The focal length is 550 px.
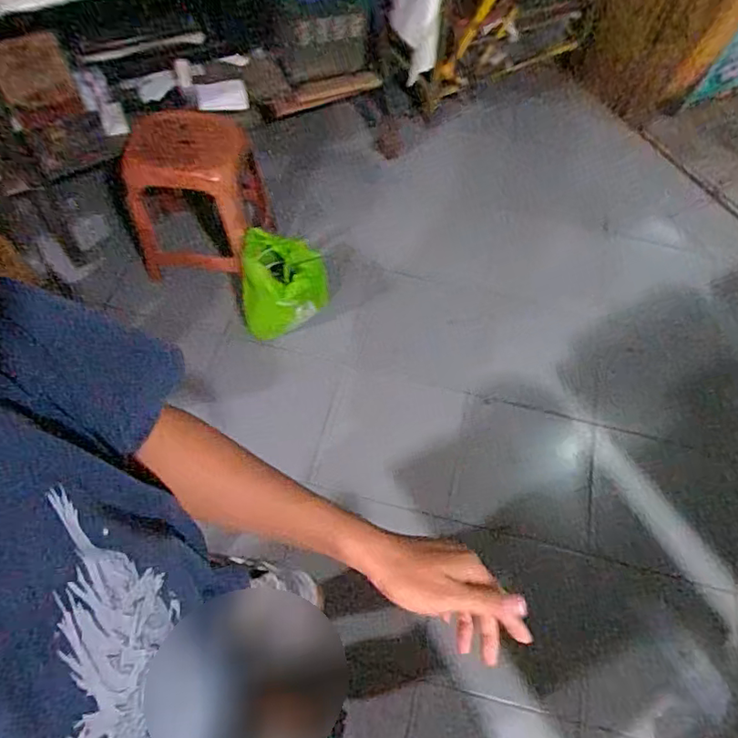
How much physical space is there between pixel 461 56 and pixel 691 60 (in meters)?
0.983

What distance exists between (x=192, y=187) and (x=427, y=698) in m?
1.474

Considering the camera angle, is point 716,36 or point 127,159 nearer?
point 127,159

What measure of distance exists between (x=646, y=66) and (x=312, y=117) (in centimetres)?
145.0

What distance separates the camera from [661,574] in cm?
153.2

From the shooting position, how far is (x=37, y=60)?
147.9 centimetres

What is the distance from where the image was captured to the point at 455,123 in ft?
7.650

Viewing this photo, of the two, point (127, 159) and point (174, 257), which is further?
point (174, 257)

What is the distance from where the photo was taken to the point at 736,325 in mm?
1829

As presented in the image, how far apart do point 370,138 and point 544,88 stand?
0.811 metres

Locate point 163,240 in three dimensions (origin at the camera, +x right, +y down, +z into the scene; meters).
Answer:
(-0.638, -0.398, 1.705)

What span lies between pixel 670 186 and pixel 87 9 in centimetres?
202.7

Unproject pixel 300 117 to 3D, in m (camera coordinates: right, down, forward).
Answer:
(-0.255, -0.932, 2.036)

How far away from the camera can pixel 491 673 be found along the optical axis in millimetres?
1382

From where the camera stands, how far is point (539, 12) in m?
2.126

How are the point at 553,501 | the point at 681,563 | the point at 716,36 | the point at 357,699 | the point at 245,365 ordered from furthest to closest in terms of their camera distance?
1. the point at 716,36
2. the point at 245,365
3. the point at 553,501
4. the point at 681,563
5. the point at 357,699

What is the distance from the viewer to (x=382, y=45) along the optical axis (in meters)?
1.918

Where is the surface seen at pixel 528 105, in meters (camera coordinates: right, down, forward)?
(0.689, -1.137, 2.364)

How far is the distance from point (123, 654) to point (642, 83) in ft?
9.351

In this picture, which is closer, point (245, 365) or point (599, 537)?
point (599, 537)

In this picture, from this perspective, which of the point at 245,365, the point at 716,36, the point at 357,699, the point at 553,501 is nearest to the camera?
the point at 357,699

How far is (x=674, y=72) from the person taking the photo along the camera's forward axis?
2335mm

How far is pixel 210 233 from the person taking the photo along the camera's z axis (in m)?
1.669
